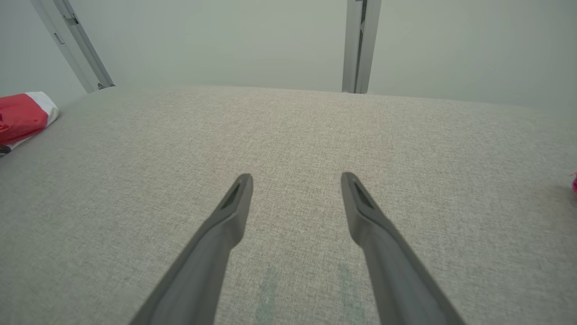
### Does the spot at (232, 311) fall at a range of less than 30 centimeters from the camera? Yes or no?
Yes.

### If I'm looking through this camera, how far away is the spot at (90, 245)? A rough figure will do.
Approximately 18 centimeters.

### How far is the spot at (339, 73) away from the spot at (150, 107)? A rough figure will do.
Approximately 49 centimeters.

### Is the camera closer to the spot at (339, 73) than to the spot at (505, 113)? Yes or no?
No.

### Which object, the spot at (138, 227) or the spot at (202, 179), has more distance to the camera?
The spot at (202, 179).

